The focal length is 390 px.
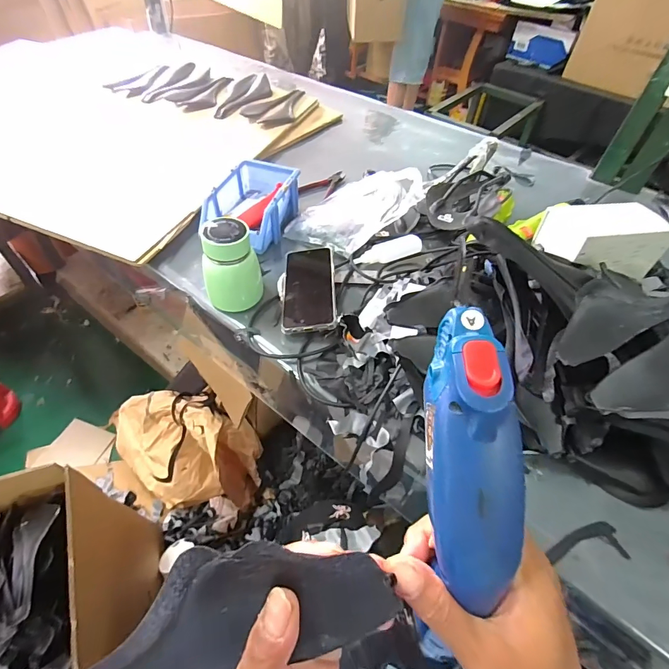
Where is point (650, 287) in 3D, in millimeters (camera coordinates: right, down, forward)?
(501, -77, 647)

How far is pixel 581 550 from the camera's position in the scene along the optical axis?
0.41 meters

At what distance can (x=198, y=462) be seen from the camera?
1088mm

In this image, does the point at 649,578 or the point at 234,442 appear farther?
the point at 234,442

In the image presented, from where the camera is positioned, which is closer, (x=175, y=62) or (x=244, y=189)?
(x=244, y=189)

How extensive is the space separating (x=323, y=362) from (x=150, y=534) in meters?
0.84

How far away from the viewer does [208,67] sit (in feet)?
3.59

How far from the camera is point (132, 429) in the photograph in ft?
3.75

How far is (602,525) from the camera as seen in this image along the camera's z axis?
42.0 cm

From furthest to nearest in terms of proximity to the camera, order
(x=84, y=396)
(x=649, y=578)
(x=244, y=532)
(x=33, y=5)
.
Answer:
1. (x=33, y=5)
2. (x=84, y=396)
3. (x=244, y=532)
4. (x=649, y=578)

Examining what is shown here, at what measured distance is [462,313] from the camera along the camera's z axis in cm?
18.5

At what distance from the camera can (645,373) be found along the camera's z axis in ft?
1.41

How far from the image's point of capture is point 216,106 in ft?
3.14

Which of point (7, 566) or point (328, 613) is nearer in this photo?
point (328, 613)

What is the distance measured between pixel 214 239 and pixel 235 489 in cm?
75.9

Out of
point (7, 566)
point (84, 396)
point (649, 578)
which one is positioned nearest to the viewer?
point (649, 578)

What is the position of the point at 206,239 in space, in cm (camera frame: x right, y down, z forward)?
(-17.0, -12.5, 49.3)

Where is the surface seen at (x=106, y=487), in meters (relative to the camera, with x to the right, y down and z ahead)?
(-0.715, 0.474, 1.177)

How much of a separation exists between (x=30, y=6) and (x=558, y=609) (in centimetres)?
251.7

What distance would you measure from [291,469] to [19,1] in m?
2.21

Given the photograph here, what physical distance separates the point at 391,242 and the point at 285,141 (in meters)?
0.43

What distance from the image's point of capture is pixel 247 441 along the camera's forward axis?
1.03m

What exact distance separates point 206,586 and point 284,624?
40 millimetres
